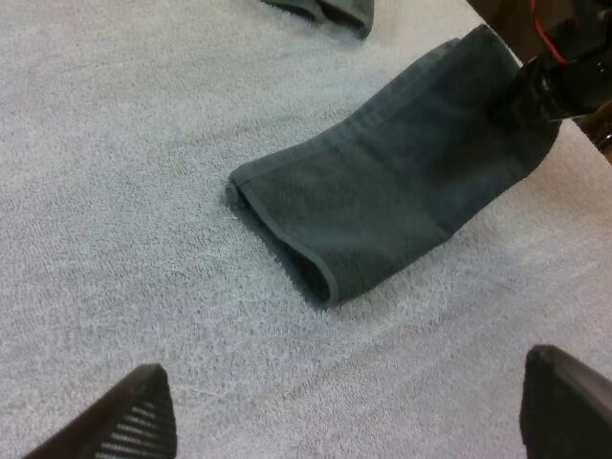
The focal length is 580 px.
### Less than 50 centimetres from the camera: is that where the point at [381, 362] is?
Yes.

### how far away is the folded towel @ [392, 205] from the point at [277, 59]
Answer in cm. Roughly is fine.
They're about 16 centimetres apart.

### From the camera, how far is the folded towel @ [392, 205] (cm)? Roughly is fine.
That's 42 centimetres.

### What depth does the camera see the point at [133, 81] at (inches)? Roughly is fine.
The point at [133, 81] sits about 16 inches away.

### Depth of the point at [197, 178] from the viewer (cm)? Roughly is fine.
It's about 39 centimetres away.

